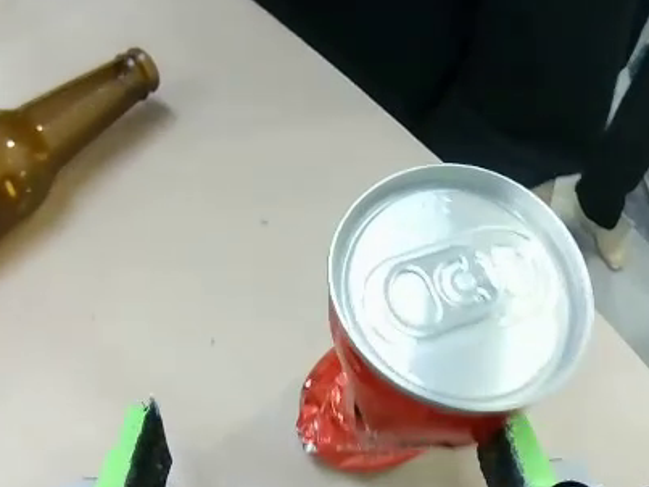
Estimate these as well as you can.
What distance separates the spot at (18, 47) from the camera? 13.4in.
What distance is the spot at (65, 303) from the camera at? 9.1in.
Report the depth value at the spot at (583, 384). 8.8in.
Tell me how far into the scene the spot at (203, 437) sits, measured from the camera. 8.0in.
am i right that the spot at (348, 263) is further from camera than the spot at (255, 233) No.
